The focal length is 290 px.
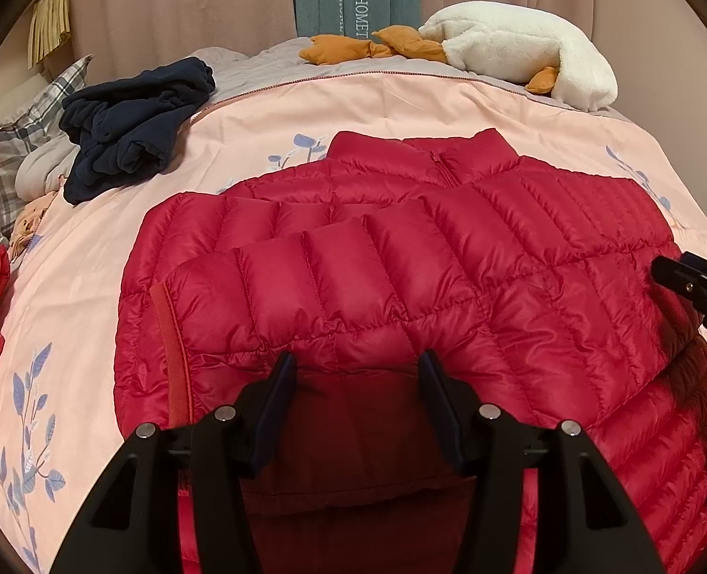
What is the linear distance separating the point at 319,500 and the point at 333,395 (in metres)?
0.04

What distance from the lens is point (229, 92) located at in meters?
0.38

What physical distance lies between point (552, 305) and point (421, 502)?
9.9 cm

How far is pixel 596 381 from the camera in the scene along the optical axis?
0.09 meters

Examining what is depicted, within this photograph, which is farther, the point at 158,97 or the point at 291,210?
the point at 158,97

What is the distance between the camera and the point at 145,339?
4.52 inches

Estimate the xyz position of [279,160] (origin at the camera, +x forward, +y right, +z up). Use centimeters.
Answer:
(30.0, -8.4, 14.4)

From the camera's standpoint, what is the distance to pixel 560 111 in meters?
0.34

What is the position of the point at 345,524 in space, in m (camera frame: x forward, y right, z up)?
(0.083, -0.003, -0.091)

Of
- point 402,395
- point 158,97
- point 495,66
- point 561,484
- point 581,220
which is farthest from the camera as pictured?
point 495,66

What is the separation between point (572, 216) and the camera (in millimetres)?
126

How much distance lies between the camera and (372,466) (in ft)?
0.29

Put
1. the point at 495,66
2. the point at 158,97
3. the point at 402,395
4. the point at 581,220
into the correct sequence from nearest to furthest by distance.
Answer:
1. the point at 402,395
2. the point at 581,220
3. the point at 158,97
4. the point at 495,66

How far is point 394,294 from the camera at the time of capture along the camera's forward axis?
117mm

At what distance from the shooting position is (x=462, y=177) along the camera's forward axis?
0.718ft

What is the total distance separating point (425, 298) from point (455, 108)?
36.2cm

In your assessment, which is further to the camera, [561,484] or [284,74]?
[284,74]

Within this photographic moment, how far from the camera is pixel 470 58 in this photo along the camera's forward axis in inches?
15.90

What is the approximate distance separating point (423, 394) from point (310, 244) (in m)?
0.08

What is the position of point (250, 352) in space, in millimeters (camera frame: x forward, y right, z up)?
(111, -42, -26)

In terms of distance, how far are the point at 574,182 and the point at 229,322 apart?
22.3cm

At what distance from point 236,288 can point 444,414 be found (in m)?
0.10
